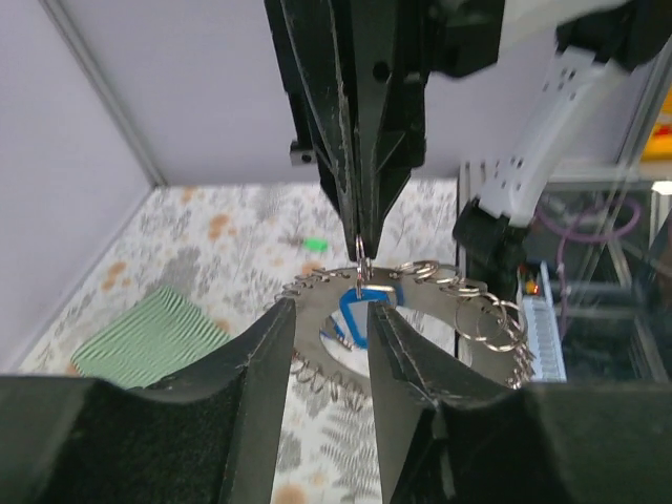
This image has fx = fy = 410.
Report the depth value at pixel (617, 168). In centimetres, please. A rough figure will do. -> The camera is 75 centimetres from pixel (617, 168).
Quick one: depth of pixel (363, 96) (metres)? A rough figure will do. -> About 0.18 metres.
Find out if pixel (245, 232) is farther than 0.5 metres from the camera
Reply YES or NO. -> YES
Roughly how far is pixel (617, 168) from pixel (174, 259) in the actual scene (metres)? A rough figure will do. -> Around 0.86 metres, point to point.
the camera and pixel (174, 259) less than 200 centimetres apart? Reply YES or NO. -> YES
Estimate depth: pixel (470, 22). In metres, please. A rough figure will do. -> It's roughly 0.27 metres from the lens.
